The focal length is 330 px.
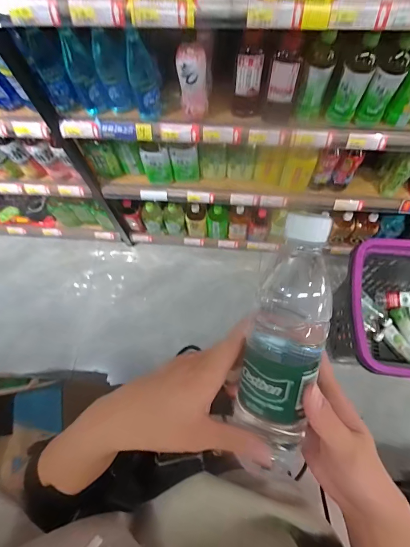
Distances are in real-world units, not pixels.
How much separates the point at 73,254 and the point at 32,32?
0.977 metres

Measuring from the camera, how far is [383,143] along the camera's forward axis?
80.7 centimetres

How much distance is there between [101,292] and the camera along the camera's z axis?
61.83 inches

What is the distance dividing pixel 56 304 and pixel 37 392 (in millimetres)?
747

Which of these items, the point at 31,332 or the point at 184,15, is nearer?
the point at 184,15

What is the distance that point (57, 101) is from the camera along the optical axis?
0.810 metres

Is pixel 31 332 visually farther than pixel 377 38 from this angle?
Yes

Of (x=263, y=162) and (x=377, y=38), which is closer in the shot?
(x=377, y=38)

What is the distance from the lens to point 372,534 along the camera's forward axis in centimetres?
27.1

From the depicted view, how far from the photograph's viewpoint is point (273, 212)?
1294 mm

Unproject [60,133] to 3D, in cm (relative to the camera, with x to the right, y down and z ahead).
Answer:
(-37.6, -36.5, 84.8)

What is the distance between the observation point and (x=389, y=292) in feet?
4.479

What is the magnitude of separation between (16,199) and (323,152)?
1233 millimetres

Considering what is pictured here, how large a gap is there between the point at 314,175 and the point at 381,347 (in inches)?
31.85

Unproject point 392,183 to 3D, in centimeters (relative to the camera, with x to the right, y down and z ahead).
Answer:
(59.2, -28.4, 102.7)

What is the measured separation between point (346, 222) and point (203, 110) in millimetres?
768

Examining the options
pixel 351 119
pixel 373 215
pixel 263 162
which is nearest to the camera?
pixel 351 119

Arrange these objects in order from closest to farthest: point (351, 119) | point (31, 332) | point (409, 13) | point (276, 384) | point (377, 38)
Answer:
point (276, 384) < point (409, 13) < point (377, 38) < point (351, 119) < point (31, 332)

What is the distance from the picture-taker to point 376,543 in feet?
0.886

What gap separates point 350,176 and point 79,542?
3.451ft

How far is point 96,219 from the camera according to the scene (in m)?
1.407

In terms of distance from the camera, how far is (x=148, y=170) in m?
1.038

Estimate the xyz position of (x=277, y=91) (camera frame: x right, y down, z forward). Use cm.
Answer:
(16.2, -40.5, 72.6)
